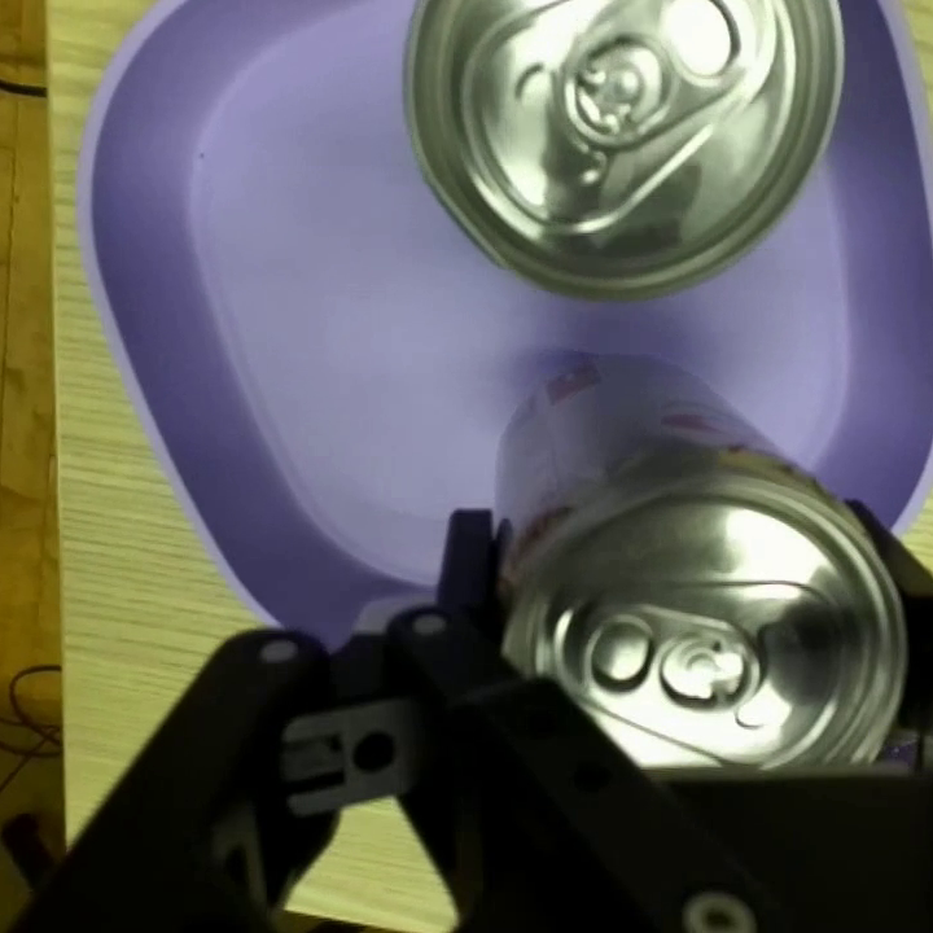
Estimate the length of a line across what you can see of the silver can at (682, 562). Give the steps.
Actual size ≈ 5.2 cm
Edge pixels: (506, 562), (881, 562)
Size in the image = 881 − 506 = 375 px
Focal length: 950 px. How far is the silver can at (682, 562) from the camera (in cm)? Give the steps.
Distance = focal length × actual size / size in the image = 950 × 5.2 / 375 = 13.2 cm
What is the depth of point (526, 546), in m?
0.140
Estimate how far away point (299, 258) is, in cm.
23.5
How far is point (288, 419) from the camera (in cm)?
25.1
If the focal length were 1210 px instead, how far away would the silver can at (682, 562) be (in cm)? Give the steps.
Distance = focal length × actual size / size in the image = 1210 × 5.2 / 375 = 16.8 cm
